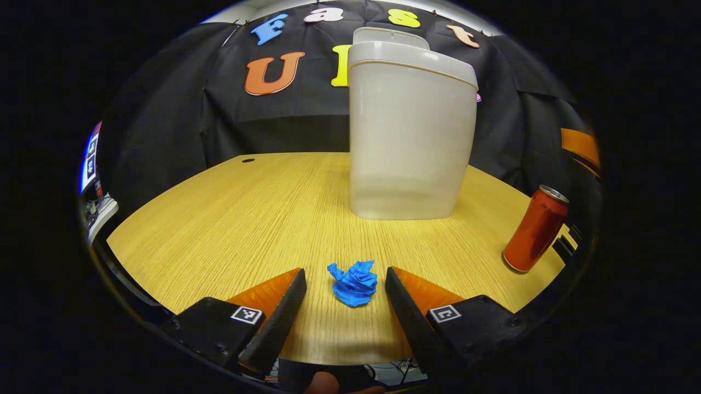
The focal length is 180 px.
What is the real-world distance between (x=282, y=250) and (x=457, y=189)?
0.263 meters

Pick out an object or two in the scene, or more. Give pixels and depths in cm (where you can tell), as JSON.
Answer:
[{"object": "red pop can", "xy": [535, 228]}, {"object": "crumpled blue paper", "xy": [354, 282], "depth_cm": 13.0}, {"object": "wooden tabletop", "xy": [219, 219], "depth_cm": 23.1}, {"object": "white bin", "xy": [407, 136], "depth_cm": 19.1}]

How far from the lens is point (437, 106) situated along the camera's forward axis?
0.547 feet

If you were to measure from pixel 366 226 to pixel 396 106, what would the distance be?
7.14 inches

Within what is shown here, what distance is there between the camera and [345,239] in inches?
8.41

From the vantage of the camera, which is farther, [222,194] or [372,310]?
[222,194]

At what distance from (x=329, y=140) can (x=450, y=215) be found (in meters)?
0.598

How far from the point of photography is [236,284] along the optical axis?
0.130m

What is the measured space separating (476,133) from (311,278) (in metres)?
0.900

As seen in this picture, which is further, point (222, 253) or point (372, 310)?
point (222, 253)

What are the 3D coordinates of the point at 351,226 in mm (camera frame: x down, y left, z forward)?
(41, -3, 241)

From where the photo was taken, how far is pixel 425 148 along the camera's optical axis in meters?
0.198

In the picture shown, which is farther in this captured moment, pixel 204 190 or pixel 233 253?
pixel 204 190

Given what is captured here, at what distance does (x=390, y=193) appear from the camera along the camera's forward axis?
234 millimetres

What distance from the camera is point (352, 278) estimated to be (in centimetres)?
13.1

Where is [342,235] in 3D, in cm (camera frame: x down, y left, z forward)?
(5.1, 0.8, 22.2)

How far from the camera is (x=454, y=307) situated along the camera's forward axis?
0.065 meters

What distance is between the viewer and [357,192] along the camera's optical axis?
24.2cm
